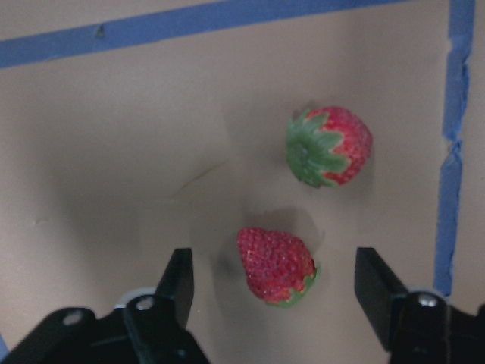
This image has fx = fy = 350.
need width of the strawberry seen at (329, 142)
Give it in mm.
=> My estimate is 31 millimeters.
